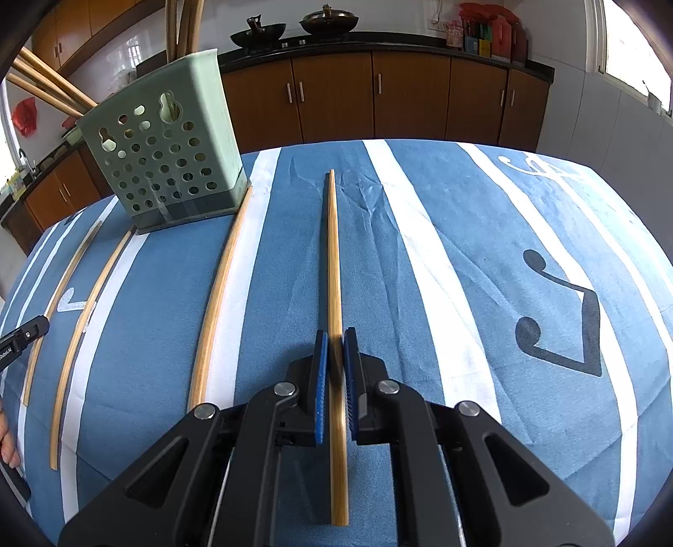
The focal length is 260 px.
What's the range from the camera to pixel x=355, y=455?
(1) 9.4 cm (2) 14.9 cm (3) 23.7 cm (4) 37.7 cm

(1)

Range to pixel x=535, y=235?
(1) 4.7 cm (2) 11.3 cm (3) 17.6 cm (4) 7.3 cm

(3)

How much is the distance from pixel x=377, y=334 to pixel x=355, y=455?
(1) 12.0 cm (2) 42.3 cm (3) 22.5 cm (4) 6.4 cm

(4)

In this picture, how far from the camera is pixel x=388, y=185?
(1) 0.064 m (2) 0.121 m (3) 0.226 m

(3)

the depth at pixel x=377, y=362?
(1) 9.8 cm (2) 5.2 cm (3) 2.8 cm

(1)

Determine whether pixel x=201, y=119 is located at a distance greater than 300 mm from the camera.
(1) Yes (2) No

(2)

